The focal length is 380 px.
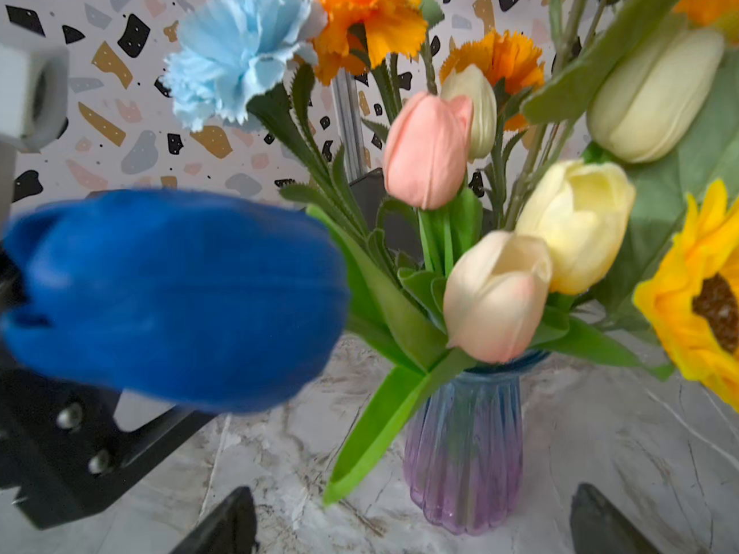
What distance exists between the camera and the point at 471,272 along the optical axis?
110 mm

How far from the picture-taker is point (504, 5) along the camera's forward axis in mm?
453

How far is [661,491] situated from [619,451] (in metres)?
0.044

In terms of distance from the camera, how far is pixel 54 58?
136 millimetres

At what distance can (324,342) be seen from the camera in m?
0.064

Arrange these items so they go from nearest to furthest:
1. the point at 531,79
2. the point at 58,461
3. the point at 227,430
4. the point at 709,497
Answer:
the point at 58,461
the point at 531,79
the point at 709,497
the point at 227,430

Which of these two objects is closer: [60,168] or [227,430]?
[227,430]

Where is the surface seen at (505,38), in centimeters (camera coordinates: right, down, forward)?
(9.0, -14.5, 24.5)

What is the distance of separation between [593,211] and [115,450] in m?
0.174

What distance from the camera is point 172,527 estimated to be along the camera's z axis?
0.368 m

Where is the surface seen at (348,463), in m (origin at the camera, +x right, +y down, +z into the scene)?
(-0.005, 0.049, 0.109)

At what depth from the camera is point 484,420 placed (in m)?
0.258

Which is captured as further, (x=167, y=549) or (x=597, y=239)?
(x=167, y=549)

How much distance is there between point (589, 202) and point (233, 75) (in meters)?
0.125

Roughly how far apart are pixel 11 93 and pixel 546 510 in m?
0.409

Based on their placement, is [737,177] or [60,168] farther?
[60,168]

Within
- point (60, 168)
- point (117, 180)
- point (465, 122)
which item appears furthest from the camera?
point (117, 180)

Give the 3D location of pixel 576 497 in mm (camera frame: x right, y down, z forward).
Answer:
(50, 50, 86)

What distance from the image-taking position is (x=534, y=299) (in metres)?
0.103

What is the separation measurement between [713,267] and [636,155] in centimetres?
5.4

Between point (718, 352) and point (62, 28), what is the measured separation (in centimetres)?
66.4

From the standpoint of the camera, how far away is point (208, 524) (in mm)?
83

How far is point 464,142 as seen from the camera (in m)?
0.161
